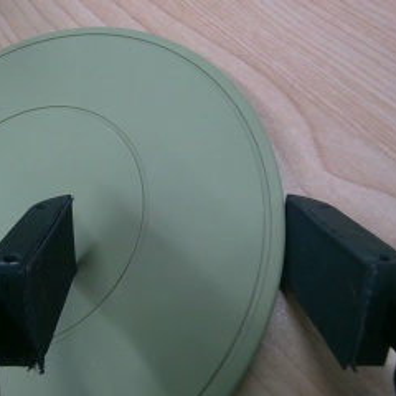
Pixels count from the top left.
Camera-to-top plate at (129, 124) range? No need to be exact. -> ~11 cm.
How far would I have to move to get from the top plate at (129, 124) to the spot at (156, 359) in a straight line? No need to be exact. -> ~7 cm.
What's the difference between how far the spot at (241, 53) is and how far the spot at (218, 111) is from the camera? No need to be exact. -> ~4 cm.
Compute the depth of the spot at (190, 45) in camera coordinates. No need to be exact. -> ~15 cm.
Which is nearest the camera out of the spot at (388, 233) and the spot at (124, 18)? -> The spot at (388, 233).
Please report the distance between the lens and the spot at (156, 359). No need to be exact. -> ~9 cm.
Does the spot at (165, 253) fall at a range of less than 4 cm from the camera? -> Nope.
